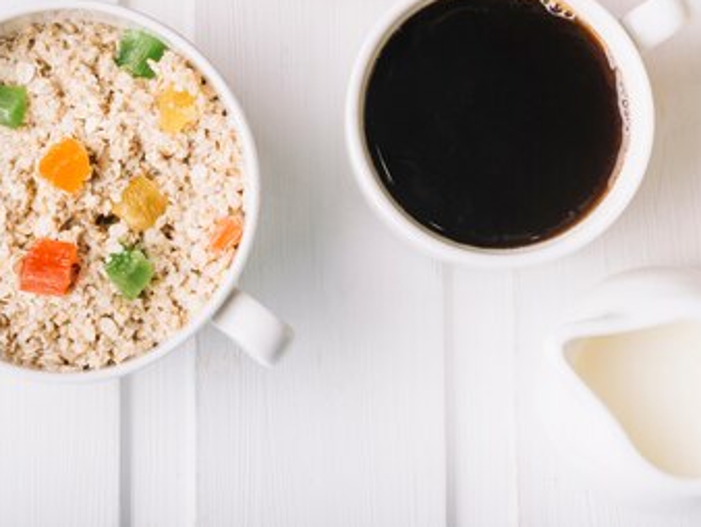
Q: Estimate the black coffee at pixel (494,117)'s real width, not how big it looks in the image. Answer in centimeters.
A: 7.7 centimeters
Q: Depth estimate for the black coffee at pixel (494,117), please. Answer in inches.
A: 23.0 inches
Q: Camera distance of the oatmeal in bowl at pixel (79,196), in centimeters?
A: 57.4 centimeters
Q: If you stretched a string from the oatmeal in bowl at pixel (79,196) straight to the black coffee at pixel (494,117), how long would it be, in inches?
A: 5.0 inches
